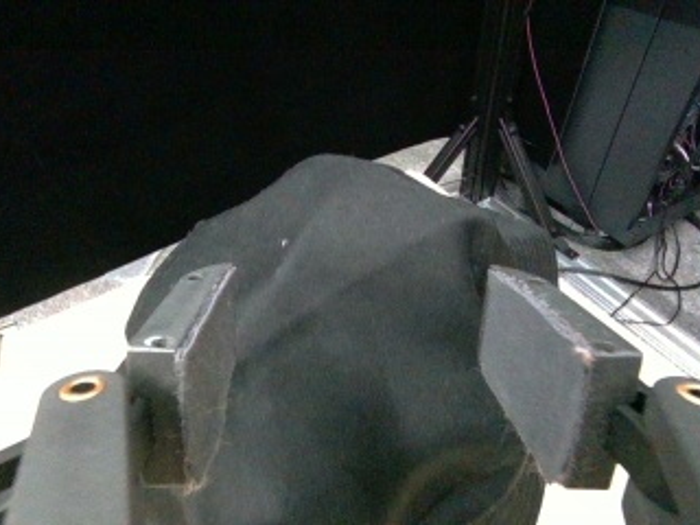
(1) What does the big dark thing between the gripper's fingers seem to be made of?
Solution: It seems to be made of soft, dark fabric.
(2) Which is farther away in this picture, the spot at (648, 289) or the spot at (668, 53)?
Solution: The spot at (648, 289).
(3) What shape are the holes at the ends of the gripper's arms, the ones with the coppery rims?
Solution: Round
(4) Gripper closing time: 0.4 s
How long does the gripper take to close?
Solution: 0.4 s
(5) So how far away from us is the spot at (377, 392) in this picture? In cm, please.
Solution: Around 14.1 cm.
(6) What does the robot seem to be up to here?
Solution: Reaching to grasp a dark cloth item
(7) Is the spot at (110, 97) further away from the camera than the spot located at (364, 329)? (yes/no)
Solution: Yes.
